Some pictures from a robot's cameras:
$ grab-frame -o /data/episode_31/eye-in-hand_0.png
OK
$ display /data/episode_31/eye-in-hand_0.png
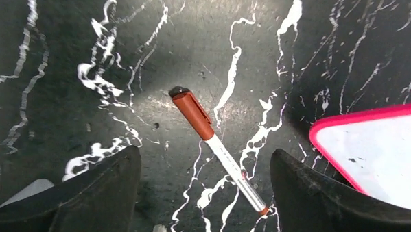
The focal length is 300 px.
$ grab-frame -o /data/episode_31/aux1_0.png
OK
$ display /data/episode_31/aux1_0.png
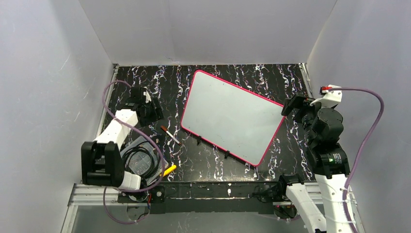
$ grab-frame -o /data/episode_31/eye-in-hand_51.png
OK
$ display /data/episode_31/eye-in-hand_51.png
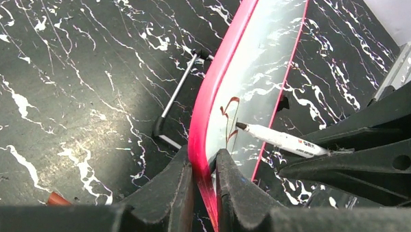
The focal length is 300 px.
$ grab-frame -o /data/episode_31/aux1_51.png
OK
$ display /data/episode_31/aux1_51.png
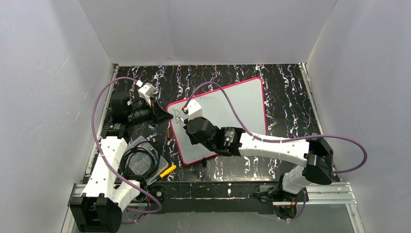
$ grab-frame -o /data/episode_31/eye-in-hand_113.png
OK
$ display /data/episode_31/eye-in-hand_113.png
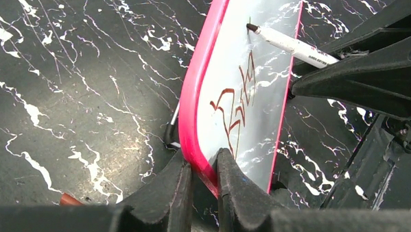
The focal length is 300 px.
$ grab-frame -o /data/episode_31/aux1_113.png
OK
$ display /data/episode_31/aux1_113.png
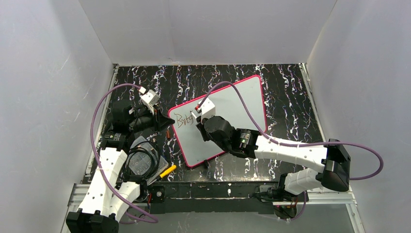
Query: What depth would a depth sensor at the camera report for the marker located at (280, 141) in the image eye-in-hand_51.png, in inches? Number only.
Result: 7.1
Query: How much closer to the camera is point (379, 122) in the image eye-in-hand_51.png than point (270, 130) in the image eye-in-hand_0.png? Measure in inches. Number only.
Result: 3.1
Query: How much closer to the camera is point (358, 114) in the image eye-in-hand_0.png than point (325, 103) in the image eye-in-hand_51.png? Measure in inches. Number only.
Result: 13.4
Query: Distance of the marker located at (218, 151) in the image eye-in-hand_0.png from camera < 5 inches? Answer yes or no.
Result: No
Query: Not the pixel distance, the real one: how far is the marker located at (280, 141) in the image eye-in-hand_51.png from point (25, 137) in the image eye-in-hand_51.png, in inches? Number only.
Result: 10.5
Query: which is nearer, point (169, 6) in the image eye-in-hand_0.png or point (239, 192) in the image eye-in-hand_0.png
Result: point (169, 6) in the image eye-in-hand_0.png
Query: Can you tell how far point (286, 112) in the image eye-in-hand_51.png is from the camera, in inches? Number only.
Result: 19.0
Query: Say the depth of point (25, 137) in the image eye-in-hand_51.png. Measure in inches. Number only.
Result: 12.2
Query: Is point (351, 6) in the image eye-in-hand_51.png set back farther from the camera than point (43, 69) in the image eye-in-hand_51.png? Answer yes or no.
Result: Yes
